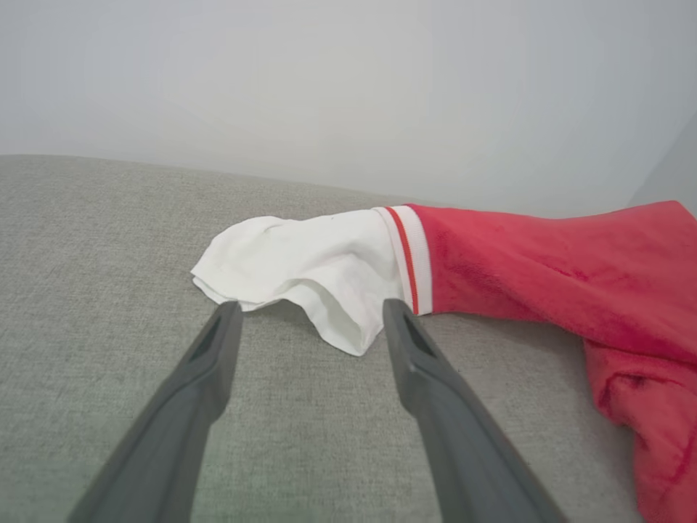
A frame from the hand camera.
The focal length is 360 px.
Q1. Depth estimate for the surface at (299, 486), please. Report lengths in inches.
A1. Somewhere near 5.5 inches.

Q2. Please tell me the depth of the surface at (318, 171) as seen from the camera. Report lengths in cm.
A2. Somewhere near 53.3 centimeters.

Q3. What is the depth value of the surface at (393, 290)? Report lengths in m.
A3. The surface at (393, 290) sits about 0.206 meters away.

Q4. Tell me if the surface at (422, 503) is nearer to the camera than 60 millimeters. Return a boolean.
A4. false

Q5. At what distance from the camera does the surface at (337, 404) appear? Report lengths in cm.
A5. That's 16.9 centimeters.

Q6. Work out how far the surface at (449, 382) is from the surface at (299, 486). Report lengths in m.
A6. roughly 0.098 meters

